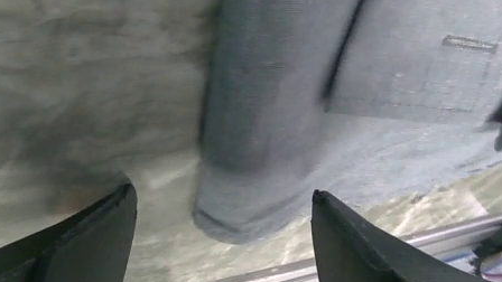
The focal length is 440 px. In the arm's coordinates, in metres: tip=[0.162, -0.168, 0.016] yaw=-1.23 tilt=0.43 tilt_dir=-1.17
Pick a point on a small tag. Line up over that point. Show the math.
Small tag: at (459, 41)
Spot straight below the gripper: (216, 188)
Offset right in the image ≈ 0.076 m
Offset up in the image ≈ 0.045 m
Image right, in the arm's axes = (cos(yaw), sin(yaw)) = (cos(-1.23), sin(-1.23)) = (0.334, -0.942)
Image up, in the arm's axes = (-sin(yaw), cos(yaw)) = (0.942, 0.334)
Move = offset right × image right + offset up × image up = 0.076 × (0.334, -0.942) + 0.045 × (0.942, 0.334) = (0.068, -0.057) m
New position = tip + move = (0.162, -0.168) + (0.068, -0.057) = (0.230, -0.225) m
Length of the move = √(0.068² + (-0.057)²) = 0.089 m
Lined up before the move (within 0.02 m)? 0.089 ≥ 0.02, so no
